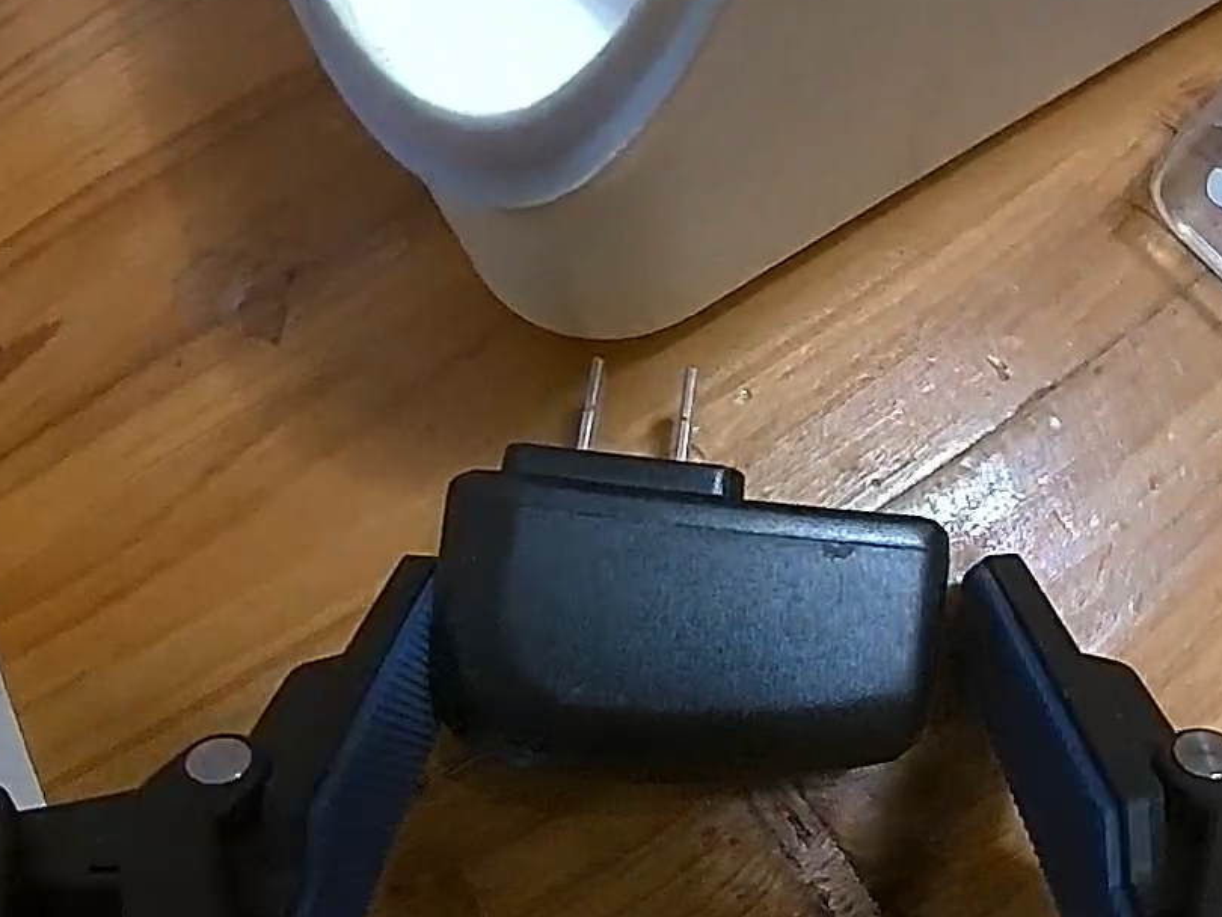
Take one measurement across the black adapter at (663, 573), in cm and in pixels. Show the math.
Real size ≈ 5.9 cm
Edge pixels: (440, 550), (944, 603)
Size in pixels = sqrt((944 - 440)^2 + (603 - 550)^2) = 507 px
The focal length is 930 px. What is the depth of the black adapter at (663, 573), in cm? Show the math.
Depth = focal length * real size / size in pixels = 930 * 5.9 / 507 = 10.8 cm
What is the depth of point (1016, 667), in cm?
9.3
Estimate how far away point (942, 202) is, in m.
0.144
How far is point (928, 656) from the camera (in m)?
0.101
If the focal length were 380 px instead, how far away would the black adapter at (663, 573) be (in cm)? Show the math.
Depth = focal length * real size / size in pixels = 380 * 5.9 / 507 = 4.4 cm
